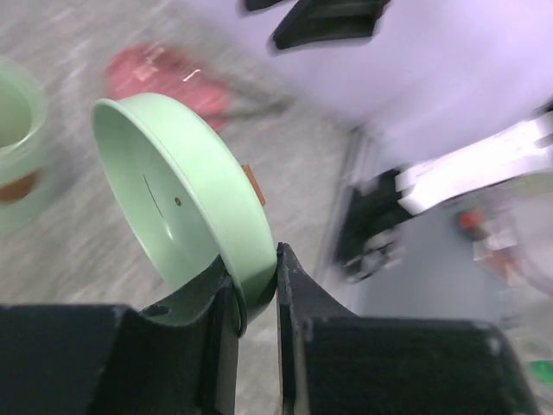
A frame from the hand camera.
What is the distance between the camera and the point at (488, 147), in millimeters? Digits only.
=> 444
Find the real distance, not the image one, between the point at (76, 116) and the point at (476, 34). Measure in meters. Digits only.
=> 0.683
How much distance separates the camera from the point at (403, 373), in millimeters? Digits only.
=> 30
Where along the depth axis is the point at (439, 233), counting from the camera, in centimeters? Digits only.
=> 80.5
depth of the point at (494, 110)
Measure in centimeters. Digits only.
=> 69.6
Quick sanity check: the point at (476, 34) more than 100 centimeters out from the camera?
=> No
